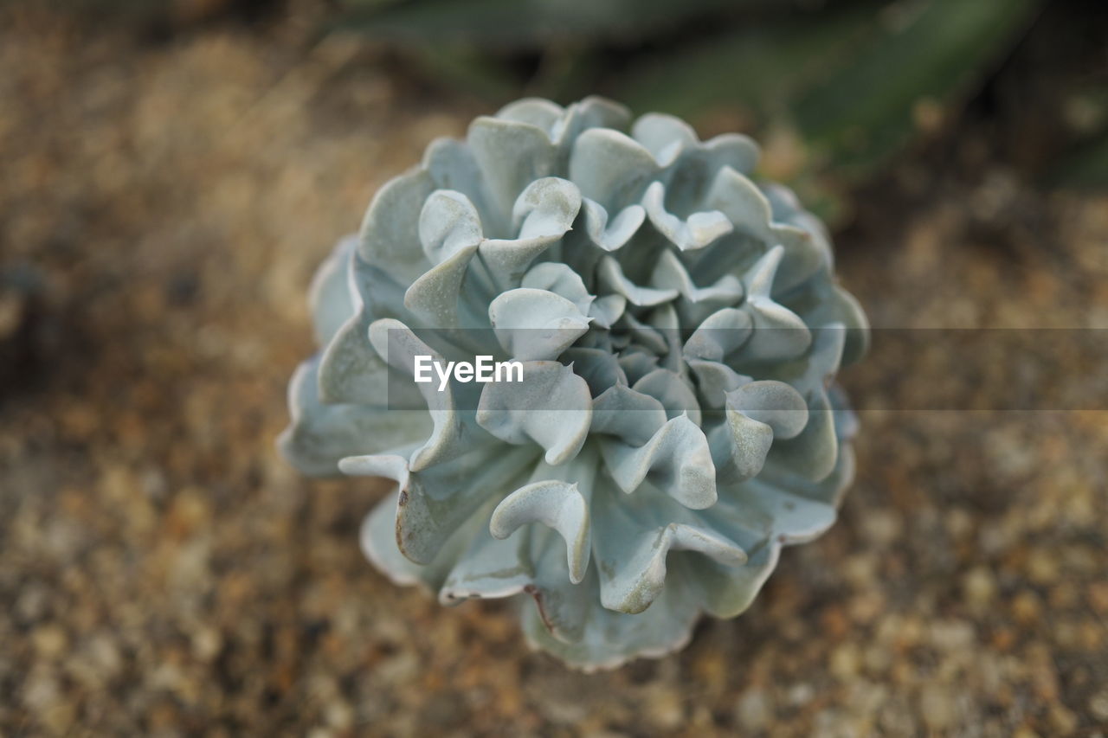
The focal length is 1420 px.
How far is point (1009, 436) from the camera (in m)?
0.47
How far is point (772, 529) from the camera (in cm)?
37.0
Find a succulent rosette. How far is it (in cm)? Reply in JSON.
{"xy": [608, 386], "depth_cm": 35.7}
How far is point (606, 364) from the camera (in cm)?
35.7
